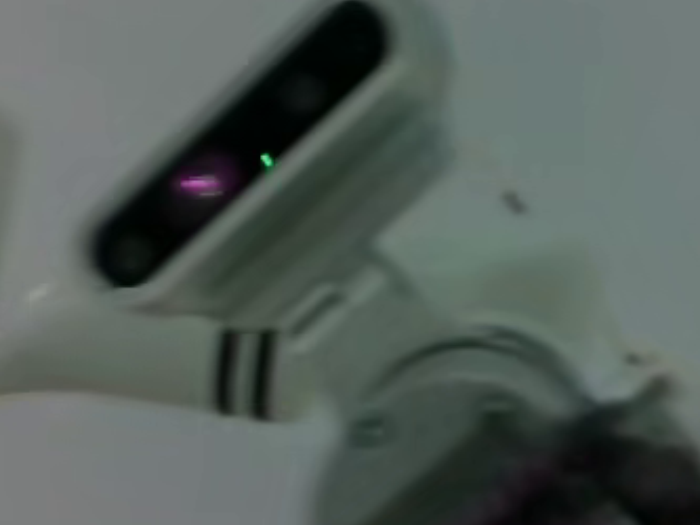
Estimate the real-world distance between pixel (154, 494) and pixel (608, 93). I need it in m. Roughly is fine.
0.36 meters
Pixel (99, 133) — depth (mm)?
740 millimeters
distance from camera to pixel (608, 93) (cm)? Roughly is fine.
73 centimeters
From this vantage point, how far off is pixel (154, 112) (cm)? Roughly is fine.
74 centimeters
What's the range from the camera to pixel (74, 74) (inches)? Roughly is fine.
29 inches
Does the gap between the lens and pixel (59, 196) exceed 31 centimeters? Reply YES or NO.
YES
